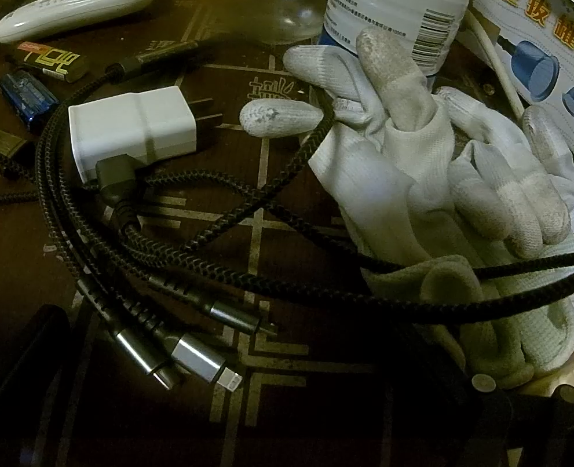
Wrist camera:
Of the surface at column 289, row 5 and the surface at column 269, row 375, the camera is farther from the surface at column 289, row 5.
Of the surface at column 116, row 2 and the surface at column 456, row 291, the camera is farther from the surface at column 116, row 2.
Of the surface at column 88, row 328 and the surface at column 219, row 66, the camera is farther from the surface at column 219, row 66.
The real-world distance between the surface at column 289, row 5 and the surface at column 116, row 2 is approximately 4.8 inches.
The surface at column 50, row 215 appears at a camera distance of 4.5 inches.
